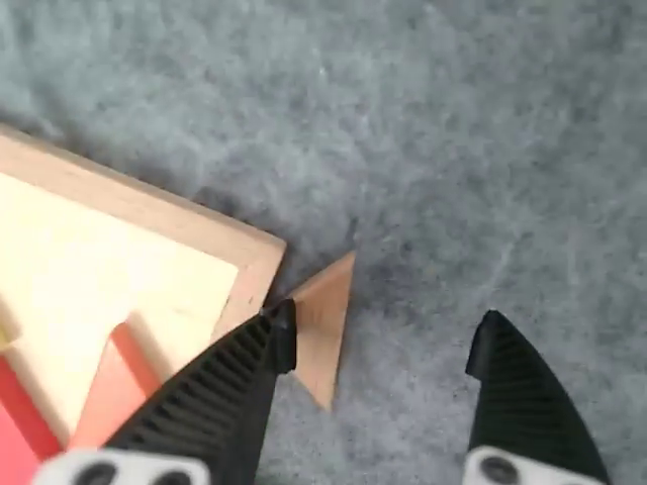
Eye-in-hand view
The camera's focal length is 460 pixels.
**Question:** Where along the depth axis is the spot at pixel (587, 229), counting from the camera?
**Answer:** Depth: 12.8 centimetres.

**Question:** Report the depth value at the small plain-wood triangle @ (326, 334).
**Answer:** The small plain-wood triangle @ (326, 334) sits about 12.3 centimetres away.

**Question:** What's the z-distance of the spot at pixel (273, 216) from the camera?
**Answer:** Maybe 12.9 centimetres.

